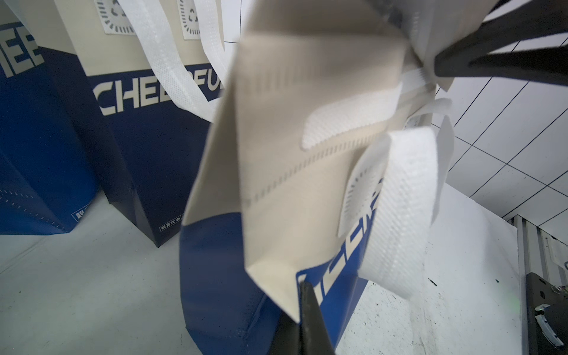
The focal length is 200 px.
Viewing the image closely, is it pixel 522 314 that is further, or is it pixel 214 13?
pixel 522 314

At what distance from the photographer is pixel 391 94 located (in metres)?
0.080

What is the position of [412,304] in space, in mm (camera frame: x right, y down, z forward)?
(160, 159, 269)

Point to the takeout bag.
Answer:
(276, 184)

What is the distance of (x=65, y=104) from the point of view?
0.177m

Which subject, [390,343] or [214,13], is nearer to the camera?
[214,13]

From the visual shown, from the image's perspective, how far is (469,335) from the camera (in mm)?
260

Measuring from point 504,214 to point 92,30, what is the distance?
78.9cm

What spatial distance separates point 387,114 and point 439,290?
0.331m

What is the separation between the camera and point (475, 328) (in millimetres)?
268

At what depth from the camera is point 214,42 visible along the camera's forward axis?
0.578ft

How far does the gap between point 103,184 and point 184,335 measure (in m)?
0.183

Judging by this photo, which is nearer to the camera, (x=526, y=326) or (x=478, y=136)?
(x=526, y=326)

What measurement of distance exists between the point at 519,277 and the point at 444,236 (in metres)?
0.134

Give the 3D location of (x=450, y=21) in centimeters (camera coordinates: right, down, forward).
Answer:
(7.8, -7.4, 10.0)

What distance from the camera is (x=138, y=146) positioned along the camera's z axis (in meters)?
0.170

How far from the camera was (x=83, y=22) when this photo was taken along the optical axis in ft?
0.389

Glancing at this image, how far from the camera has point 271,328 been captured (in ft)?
0.287
